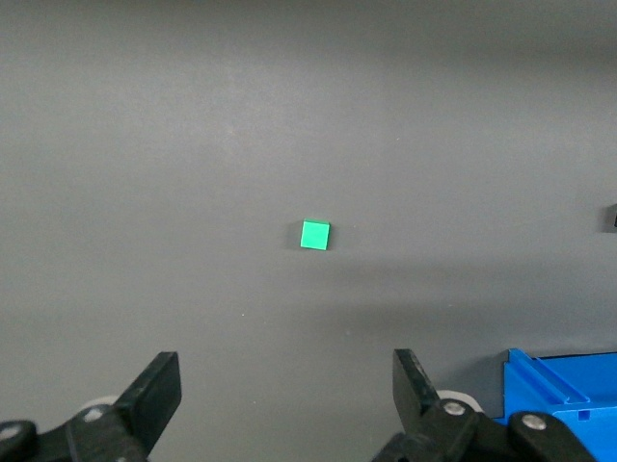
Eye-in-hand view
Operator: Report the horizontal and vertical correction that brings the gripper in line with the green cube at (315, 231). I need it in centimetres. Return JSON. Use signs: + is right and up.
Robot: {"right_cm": 1.6, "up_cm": 3.6}
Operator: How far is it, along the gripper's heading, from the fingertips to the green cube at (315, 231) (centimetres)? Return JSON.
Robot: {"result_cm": 36.2}
